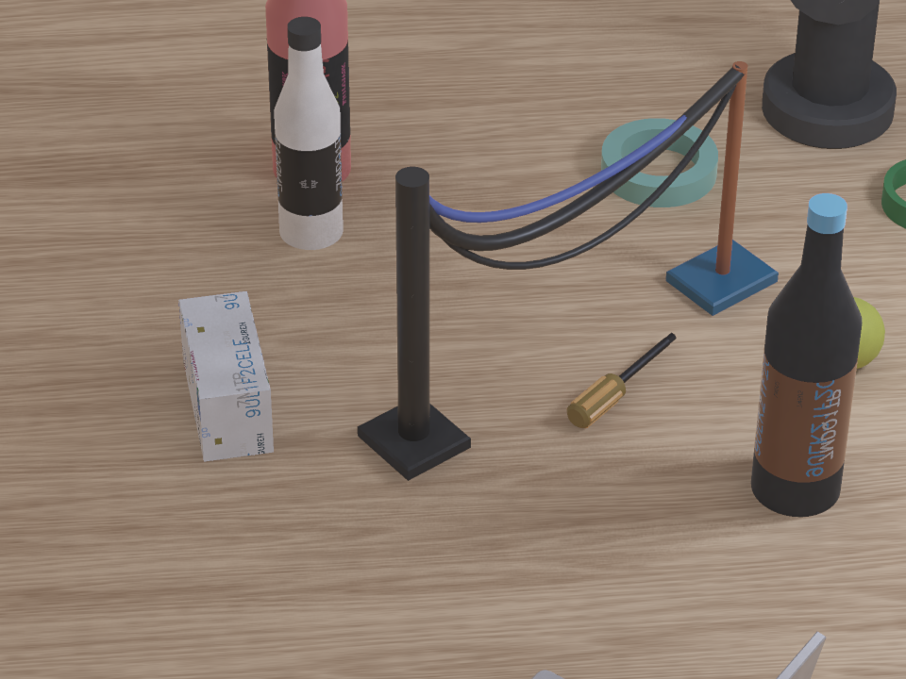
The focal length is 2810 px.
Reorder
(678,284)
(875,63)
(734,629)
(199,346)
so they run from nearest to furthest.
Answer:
(734,629) → (199,346) → (678,284) → (875,63)

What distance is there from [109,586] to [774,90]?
88.4 cm

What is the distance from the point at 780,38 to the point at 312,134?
1.964 ft

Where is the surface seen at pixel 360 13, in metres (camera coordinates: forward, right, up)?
(2.930, -0.097, 0.340)

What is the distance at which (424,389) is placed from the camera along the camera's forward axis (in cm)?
237.1

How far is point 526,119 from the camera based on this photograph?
9.149ft

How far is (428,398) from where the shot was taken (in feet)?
7.828

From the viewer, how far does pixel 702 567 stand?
231.2 centimetres

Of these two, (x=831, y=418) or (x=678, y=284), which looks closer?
(x=831, y=418)

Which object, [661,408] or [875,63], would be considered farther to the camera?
[875,63]

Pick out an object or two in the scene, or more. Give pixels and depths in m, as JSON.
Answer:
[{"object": "screwdriver", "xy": [609, 389], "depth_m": 2.444}, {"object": "box", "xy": [226, 376], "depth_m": 2.380}]

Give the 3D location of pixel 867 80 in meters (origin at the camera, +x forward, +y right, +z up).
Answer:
(2.754, 0.406, 0.254)

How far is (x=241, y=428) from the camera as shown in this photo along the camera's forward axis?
2390mm

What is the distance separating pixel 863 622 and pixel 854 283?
435mm

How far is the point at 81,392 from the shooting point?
2.474 m

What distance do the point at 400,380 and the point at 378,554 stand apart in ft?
0.497

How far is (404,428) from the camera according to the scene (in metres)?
2.399

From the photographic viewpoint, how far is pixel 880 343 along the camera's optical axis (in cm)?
247.7
